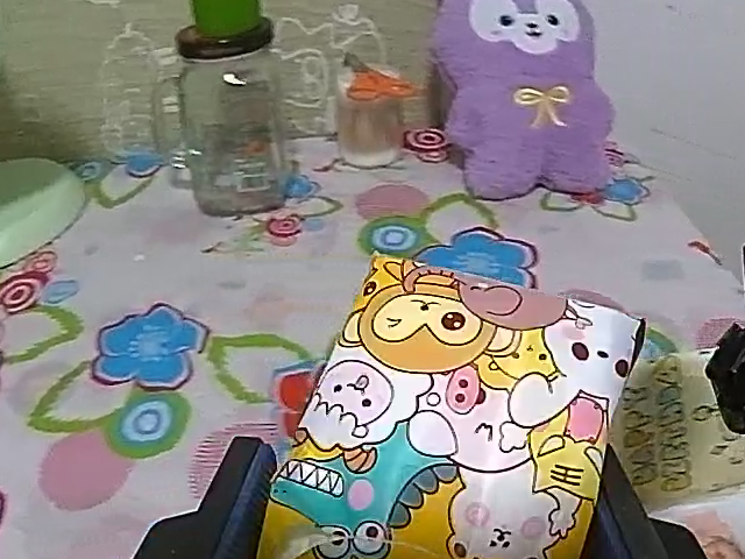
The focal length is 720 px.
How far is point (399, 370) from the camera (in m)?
0.110
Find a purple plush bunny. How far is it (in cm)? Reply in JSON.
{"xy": [515, 36], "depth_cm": 53.5}
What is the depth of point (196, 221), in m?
0.537
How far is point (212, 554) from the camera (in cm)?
8.5
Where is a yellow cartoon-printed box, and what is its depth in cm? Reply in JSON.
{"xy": [438, 483], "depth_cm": 10.0}
